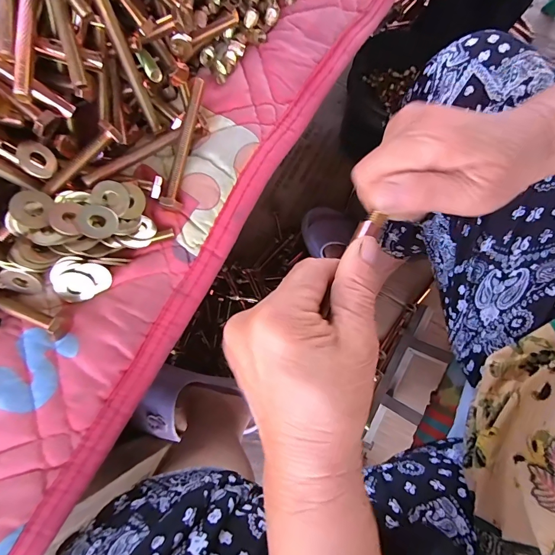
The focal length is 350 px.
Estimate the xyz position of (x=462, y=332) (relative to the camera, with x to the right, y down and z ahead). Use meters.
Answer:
(0.196, 0.058, 0.374)

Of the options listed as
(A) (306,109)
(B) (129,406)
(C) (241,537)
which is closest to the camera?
(C) (241,537)

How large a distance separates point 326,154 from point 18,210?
695mm

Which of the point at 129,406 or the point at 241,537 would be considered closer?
the point at 241,537

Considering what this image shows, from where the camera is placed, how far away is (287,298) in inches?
6.13

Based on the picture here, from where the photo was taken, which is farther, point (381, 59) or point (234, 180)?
point (381, 59)

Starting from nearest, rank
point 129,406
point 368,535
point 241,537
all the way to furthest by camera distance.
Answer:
point 368,535
point 241,537
point 129,406

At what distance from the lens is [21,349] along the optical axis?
0.24 meters

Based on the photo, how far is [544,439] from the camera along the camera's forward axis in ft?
0.74

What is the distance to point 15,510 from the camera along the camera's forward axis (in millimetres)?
217

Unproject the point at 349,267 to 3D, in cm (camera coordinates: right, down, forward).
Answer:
(3.5, -0.5, 17.1)

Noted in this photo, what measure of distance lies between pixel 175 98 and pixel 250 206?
11.6 centimetres

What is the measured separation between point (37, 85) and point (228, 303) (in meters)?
0.48

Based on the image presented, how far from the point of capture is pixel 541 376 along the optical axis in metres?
0.28

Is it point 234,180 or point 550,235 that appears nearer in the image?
point 234,180

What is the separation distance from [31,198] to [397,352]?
2.058ft

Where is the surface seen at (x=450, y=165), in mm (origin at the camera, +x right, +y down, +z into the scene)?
(85, -55, 174)

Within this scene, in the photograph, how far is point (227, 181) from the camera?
27.2 centimetres

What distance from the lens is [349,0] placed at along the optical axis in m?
0.33

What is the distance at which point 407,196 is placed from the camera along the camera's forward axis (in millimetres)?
174

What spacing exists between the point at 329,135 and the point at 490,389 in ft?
2.19

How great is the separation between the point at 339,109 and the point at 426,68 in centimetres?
48.5

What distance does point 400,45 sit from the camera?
27.91 inches
